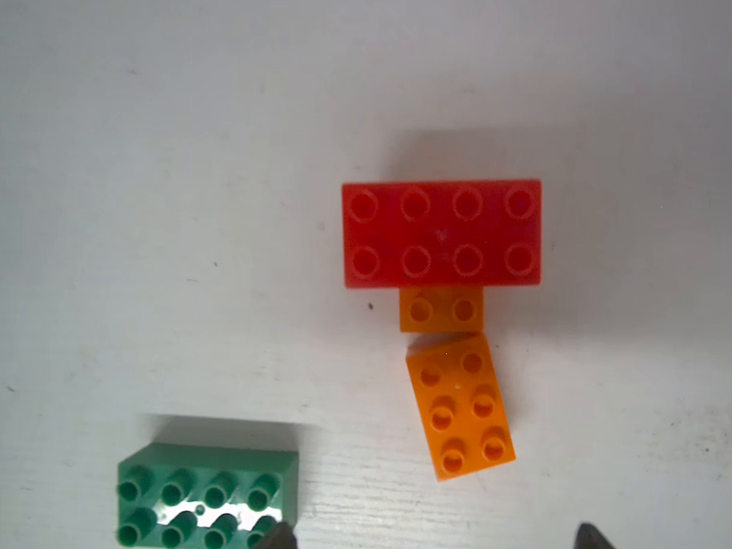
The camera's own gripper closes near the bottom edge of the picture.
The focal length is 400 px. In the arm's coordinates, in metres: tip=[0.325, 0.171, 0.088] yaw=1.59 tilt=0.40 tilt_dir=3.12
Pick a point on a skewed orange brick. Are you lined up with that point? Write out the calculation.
Skewed orange brick: pixel (460, 406)
Where the gripper would land: (425, 446)
Offset right in the image ≈ 0.013 m
Offset up in the image ≈ 0.016 m
Image right, in the arm's axes = (cos(yaw), sin(yaw)) = (cos(1.59), sin(1.59)) = (-0.019, 1.000)
Image up, in the arm's axes = (-sin(yaw), cos(yaw)) = (-1.000, -0.019)
Move = offset right × image right + offset up × image up = 0.013 × (-0.019, 1.000) + 0.016 × (-1.000, -0.019) = (-0.016, 0.013) m
Goal = tip + move = (0.325, 0.171) + (-0.016, 0.013) = (0.309, 0.184) m
Distance to move = √((-0.016)² + 0.013²) = 0.021 m
Lined up (within 0.02 m)? 0.021 ≥ 0.02, so no
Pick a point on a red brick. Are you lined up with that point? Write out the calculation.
Red brick: pixel (443, 234)
Where the gripper would land: (425, 446)
Offset right in the image ≈ 0.004 m
Offset up in the image ≈ 0.073 m
Image right, in the arm's axes = (cos(yaw), sin(yaw)) = (cos(1.59), sin(1.59)) = (-0.019, 1.000)
Image up, in the arm's axes = (-sin(yaw), cos(yaw)) = (-1.000, -0.019)
Move = offset right × image right + offset up × image up = 0.004 × (-0.019, 1.000) + 0.073 × (-1.000, -0.019) = (-0.073, 0.003) m
Goal = tip + move = (0.325, 0.171) + (-0.073, 0.003) = (0.252, 0.174) m
Distance to move = √((-0.073)² + 0.003²) = 0.073 m
Lined up (within 0.02 m)? 0.073 ≥ 0.02, so no
